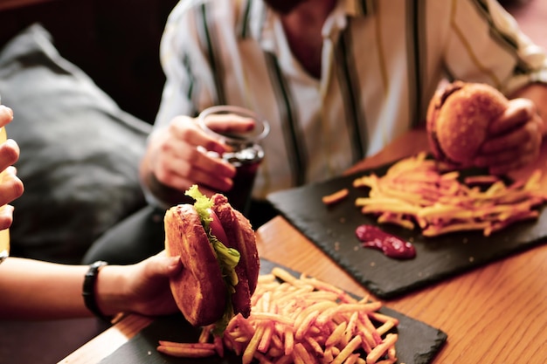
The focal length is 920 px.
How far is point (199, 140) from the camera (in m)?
1.038
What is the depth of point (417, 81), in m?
1.280
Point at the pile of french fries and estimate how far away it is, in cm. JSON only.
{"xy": [447, 198], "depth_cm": 103.8}
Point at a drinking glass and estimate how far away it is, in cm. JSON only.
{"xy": [239, 151], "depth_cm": 105.6}
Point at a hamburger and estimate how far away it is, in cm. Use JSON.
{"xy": [211, 260], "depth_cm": 79.0}
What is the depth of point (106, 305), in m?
0.898
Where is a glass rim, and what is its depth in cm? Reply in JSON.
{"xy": [239, 112], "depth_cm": 109.0}
